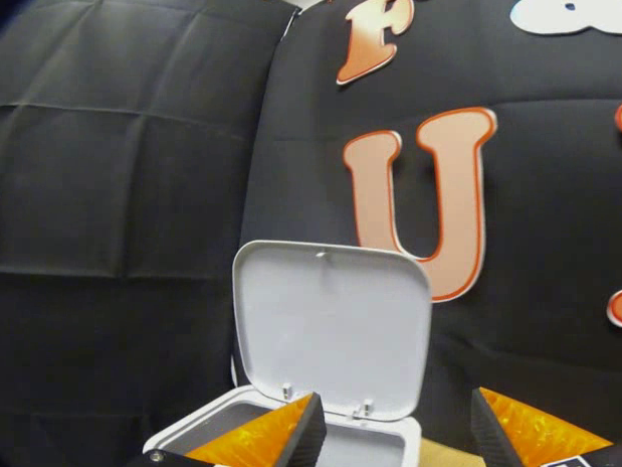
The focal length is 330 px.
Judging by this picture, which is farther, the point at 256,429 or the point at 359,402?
the point at 359,402

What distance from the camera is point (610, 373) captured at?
0.229 meters

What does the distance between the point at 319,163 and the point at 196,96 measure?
445 mm

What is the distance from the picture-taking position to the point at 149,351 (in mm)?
841

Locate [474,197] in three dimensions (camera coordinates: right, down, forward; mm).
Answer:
(212, -56, 380)

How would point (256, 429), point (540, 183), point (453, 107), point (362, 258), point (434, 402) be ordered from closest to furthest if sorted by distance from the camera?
1. point (256, 429)
2. point (362, 258)
3. point (540, 183)
4. point (453, 107)
5. point (434, 402)

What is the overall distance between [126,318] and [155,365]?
0.195 meters

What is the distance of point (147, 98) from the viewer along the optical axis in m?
0.726

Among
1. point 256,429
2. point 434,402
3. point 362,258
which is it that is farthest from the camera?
point 434,402

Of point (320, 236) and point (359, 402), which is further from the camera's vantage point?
point (320, 236)

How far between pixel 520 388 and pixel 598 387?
0.122 m

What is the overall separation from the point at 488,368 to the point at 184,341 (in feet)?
2.672

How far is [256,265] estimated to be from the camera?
0.985 ft

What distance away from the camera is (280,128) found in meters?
0.728

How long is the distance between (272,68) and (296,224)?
50.2 cm

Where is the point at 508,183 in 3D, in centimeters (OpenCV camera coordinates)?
(24.8, -7.7, 35.0)

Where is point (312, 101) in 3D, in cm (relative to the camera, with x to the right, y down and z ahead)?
(-1.2, -33.2, 66.4)

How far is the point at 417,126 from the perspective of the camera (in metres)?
0.458

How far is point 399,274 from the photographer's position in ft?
0.853

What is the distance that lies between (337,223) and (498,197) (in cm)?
29.9

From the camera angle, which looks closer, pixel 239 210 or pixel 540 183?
pixel 540 183

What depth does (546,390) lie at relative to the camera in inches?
11.98

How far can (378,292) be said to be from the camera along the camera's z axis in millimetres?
268
